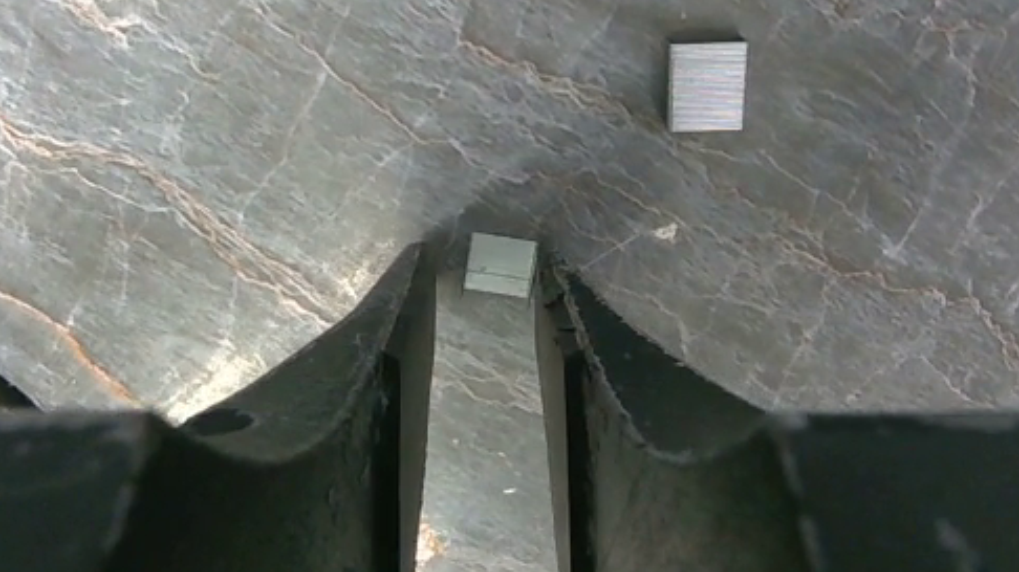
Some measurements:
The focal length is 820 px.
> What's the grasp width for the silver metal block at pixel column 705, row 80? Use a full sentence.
The physical width of the silver metal block at pixel column 705, row 80 comes out to 1.2cm.
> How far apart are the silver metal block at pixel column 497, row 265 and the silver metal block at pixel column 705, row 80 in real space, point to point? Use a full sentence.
The silver metal block at pixel column 497, row 265 and the silver metal block at pixel column 705, row 80 are 5.1cm apart.
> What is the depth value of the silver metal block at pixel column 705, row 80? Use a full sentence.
Seen from the camera, the silver metal block at pixel column 705, row 80 lies at a depth of 13.4cm.
